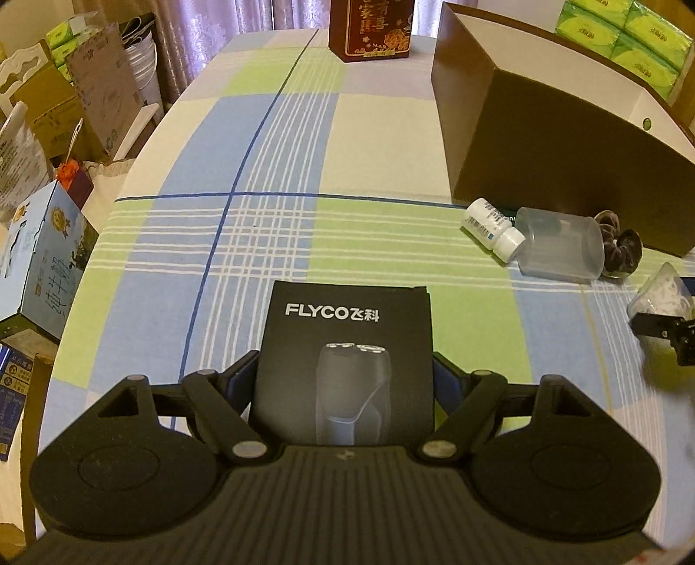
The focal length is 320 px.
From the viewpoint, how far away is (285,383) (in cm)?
11.3

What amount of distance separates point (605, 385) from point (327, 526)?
237 millimetres

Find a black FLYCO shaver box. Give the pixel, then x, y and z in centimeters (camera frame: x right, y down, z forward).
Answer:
[347,352], at (0.1, 2.7, 11.6)

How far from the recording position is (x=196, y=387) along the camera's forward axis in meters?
0.086

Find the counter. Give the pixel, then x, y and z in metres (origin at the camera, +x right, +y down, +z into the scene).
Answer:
(269, 173), at (-0.065, -0.090, 0.264)

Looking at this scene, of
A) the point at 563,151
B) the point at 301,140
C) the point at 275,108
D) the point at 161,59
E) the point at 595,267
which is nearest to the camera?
the point at 563,151

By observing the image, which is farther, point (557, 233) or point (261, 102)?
point (261, 102)

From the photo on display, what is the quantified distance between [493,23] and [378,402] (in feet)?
1.399

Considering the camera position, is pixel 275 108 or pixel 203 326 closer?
pixel 203 326

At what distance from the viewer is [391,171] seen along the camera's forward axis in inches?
10.62

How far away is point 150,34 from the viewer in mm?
854

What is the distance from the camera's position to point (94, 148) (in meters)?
0.714

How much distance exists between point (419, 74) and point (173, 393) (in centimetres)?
46.0

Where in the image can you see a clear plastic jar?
[560,243]

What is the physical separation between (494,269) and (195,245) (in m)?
0.224

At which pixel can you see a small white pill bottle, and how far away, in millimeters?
[493,228], 215 millimeters

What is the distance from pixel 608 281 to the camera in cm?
21.9

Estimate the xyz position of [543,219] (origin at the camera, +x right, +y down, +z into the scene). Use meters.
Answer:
(0.152, -0.045, 0.213)

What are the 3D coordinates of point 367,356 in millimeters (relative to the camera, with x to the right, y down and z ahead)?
(8, 28, 115)

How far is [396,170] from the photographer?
0.271m

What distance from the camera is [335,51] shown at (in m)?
0.399

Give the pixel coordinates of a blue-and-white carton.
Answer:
(41,260)
